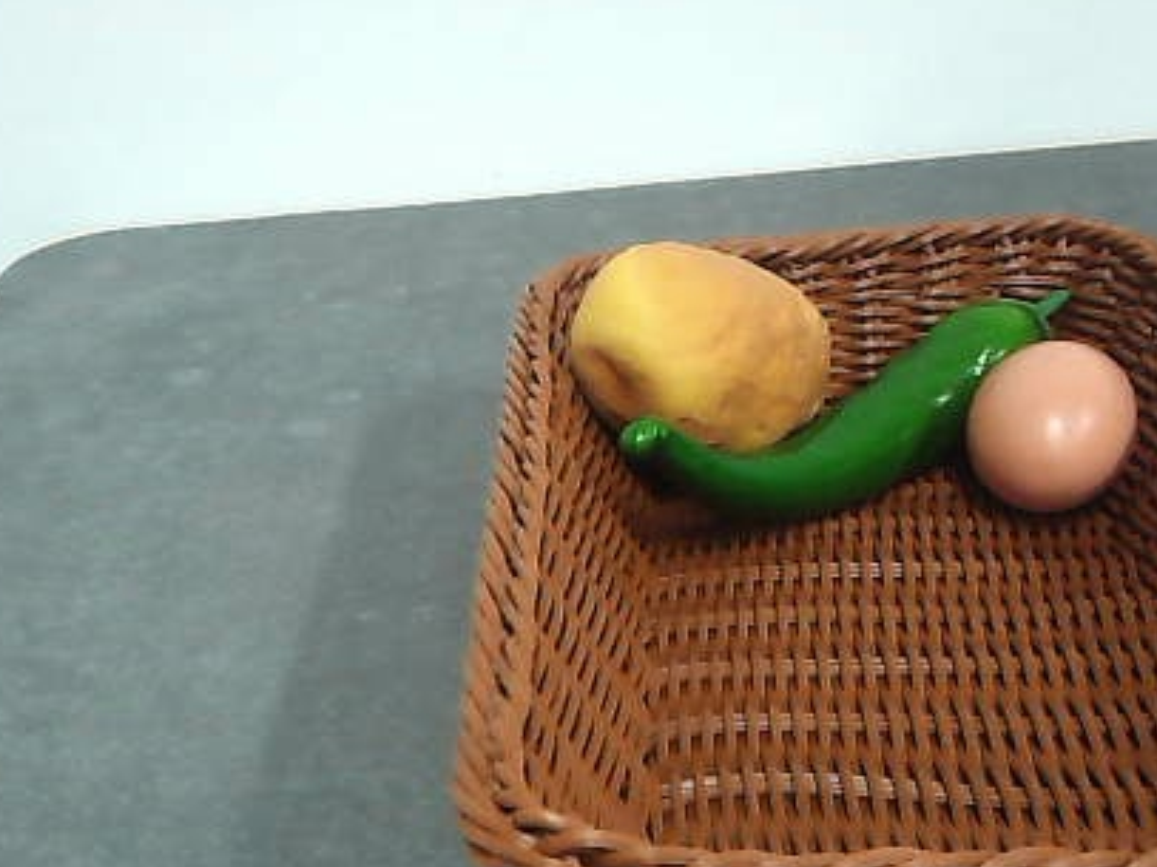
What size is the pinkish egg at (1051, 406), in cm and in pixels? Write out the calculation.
Real size: about 4.9 cm
Edge pixels: (1051, 342), (1051, 513)
Size in pixels = 513 - 342 = 171 px
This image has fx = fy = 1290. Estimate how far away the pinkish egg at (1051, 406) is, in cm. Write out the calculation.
Distance from the camera = focal length * real size / size in pixels = 1290 * 4.9 / 171 = 37.0 cm
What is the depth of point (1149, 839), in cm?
26.7
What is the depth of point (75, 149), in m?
0.692
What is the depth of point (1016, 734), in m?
0.295
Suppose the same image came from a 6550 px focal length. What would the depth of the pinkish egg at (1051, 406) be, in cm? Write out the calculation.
Distance from the camera = focal length * real size / size in pixels = 6550 * 4.9 / 171 = 187.7 cm
